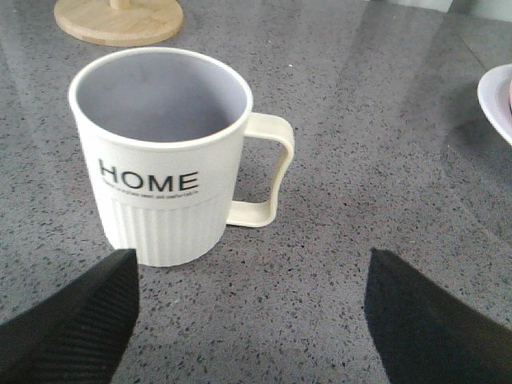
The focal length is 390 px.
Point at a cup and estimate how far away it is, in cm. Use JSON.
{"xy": [164, 152], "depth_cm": 16.2}
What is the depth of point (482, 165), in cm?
34.0
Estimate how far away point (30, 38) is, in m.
0.380
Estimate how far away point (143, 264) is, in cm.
23.0
